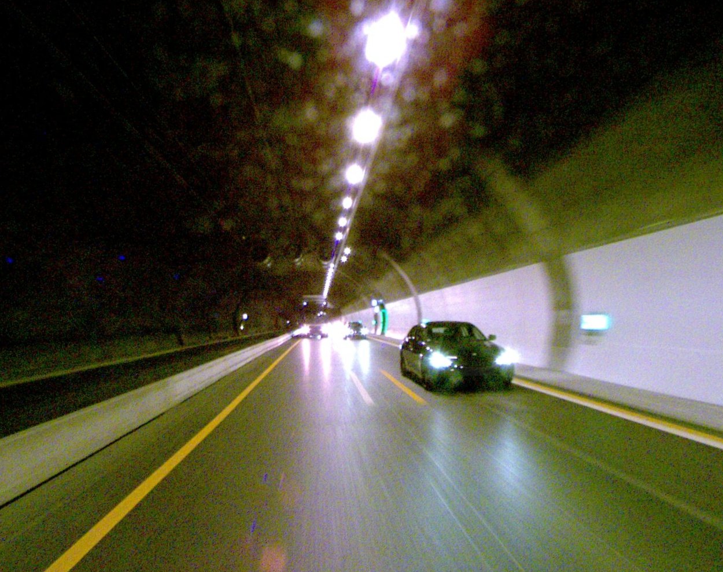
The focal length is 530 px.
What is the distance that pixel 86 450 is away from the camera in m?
5.78

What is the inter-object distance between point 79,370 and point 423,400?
13689 millimetres

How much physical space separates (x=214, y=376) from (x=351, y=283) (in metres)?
53.1

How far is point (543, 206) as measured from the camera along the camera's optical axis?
1340 cm

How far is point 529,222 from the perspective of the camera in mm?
14649

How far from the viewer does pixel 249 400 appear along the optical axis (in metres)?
10.9

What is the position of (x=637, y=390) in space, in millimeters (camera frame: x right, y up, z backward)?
(5386, -2095, -10848)

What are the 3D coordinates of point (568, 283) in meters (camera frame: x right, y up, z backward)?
(5.21, 0.02, -14.10)

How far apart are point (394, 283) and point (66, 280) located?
24818mm

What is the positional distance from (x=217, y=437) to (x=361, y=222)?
23.0 metres

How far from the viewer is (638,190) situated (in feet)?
33.4

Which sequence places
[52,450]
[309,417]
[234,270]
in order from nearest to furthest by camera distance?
[52,450] < [309,417] < [234,270]

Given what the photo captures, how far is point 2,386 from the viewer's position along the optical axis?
44.9 ft

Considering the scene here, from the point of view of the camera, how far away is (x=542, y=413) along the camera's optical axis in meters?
9.26

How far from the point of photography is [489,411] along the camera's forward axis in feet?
31.2

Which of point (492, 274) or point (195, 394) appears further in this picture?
point (492, 274)

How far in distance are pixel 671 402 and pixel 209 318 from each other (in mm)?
42762

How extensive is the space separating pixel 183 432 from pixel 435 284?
21.7m

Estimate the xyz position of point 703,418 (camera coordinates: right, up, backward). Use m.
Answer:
(5.25, -2.08, -8.54)

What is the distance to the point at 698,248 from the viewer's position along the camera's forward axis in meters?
9.38

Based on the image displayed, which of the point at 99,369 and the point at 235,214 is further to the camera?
the point at 235,214

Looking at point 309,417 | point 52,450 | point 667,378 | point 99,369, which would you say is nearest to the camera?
point 52,450

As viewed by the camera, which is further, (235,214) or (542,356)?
(235,214)
